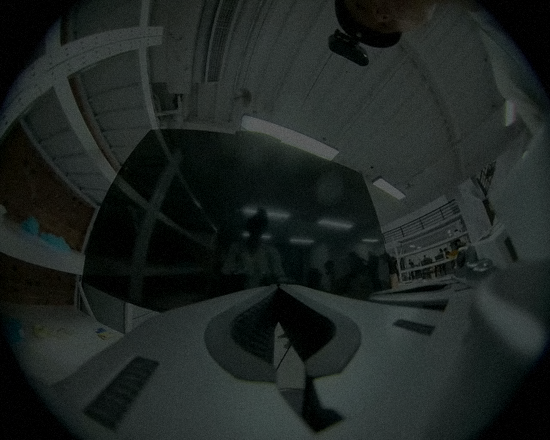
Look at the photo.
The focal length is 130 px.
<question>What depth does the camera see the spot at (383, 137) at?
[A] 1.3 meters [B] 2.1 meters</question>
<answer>[A]</answer>
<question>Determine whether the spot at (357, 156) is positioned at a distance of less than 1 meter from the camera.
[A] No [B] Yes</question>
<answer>[A]</answer>
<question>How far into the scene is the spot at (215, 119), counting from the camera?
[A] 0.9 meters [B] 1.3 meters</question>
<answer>[B]</answer>
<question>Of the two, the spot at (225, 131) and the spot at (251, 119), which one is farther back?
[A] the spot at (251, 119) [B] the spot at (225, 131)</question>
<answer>[B]</answer>
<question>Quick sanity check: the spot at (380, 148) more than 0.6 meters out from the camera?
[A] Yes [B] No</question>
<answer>[A]</answer>
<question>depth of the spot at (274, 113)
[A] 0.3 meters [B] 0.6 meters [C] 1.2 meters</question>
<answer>[C]</answer>
